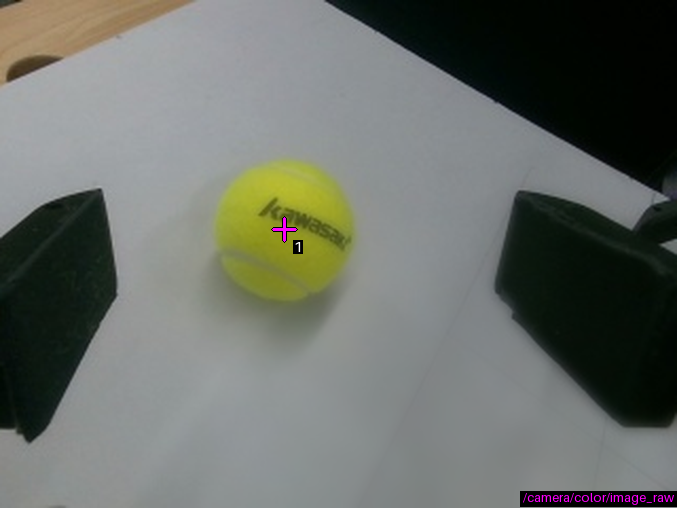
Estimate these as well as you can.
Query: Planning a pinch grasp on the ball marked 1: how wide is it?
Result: 2.4 inches.
